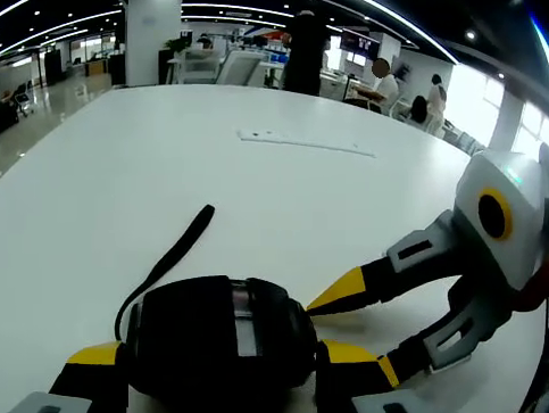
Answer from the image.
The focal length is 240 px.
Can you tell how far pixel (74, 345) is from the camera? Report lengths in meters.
Approx. 0.102m
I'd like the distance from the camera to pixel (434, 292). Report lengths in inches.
Approx. 8.6in
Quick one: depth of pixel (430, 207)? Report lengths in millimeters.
Approx. 380mm
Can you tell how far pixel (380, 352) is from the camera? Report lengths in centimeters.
Approx. 15.6cm
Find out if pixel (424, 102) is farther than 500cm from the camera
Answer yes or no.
No
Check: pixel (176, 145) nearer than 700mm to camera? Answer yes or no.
Yes
